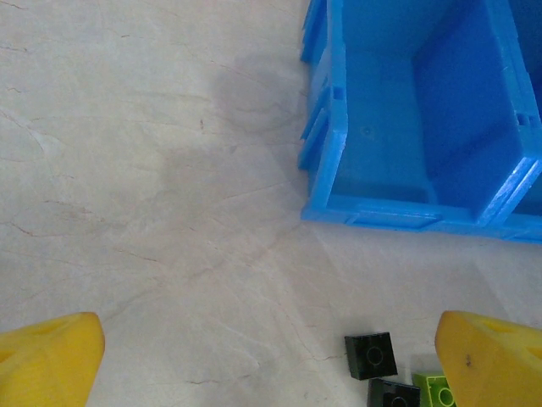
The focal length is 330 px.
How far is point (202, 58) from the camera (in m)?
0.360
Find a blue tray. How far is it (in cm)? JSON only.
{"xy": [422, 136], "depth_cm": 36.2}
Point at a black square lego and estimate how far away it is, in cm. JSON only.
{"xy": [369, 352], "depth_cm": 26.1}
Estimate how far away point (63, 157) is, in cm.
30.1
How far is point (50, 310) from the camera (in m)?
0.258
